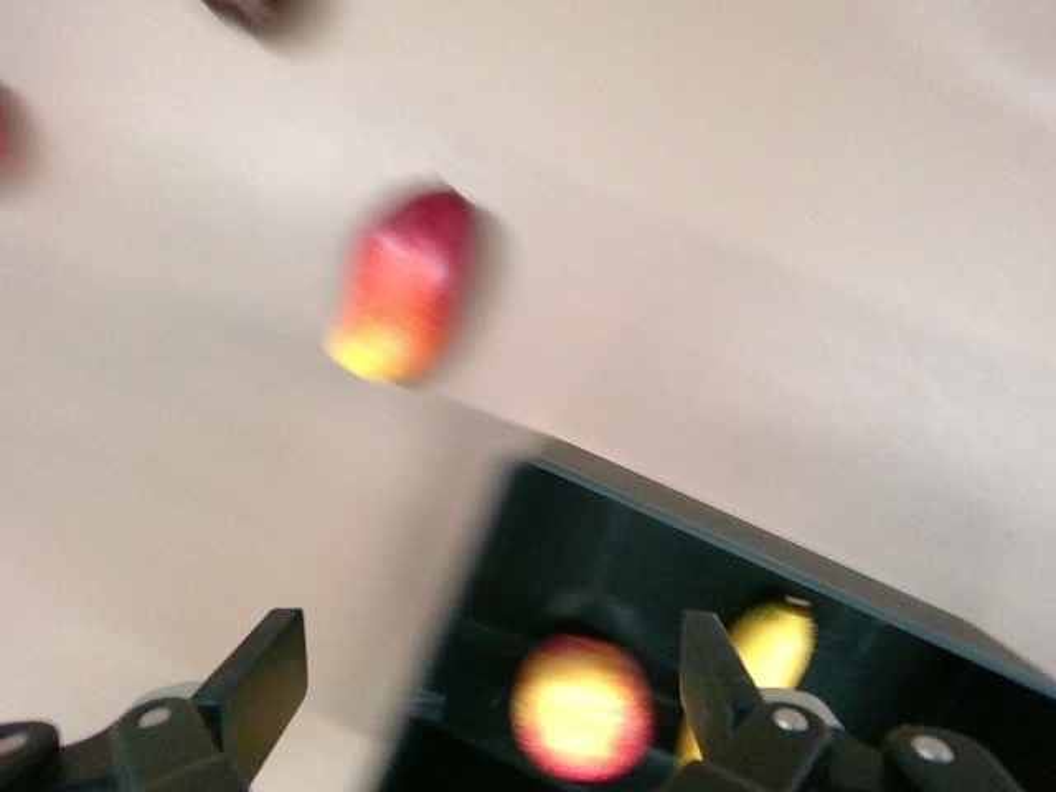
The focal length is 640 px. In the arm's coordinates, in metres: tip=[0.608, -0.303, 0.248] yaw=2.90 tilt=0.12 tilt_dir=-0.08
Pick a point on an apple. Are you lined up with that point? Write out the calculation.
Apple: at (581, 702)
Going straight down, the gripper lands at: (563, 459)
Gap right in the image ≈ 0.013 m
Gap up in the image ≈ -0.125 m
Image right, in the arm's axes = (cos(yaw), sin(yaw)) = (cos(2.90), sin(2.90)) = (-0.971, 0.239)
Image up, in the arm's axes = (-sin(yaw), cos(yaw)) = (-0.239, -0.971)
Move = gap right × image right + gap up × image up = 0.013 × (-0.971, 0.239) + (-0.125) × (-0.239, -0.971) = (0.017, 0.124) m
Target = tip + move = (0.608, -0.303) + (0.017, 0.124) = (0.625, -0.179) m
Distance to move = √(0.017² + 0.124²) = 0.125 m
Lined up (within 0.02 m)? 0.125 ≥ 0.02, so no
